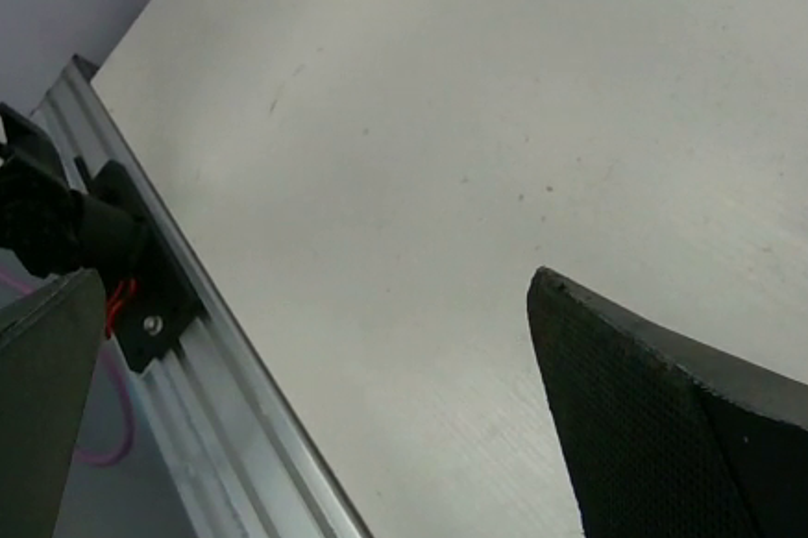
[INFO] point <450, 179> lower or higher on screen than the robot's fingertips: higher
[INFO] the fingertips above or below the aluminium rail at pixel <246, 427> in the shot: above
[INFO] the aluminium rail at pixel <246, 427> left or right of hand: left
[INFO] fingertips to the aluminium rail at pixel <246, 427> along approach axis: 8 cm
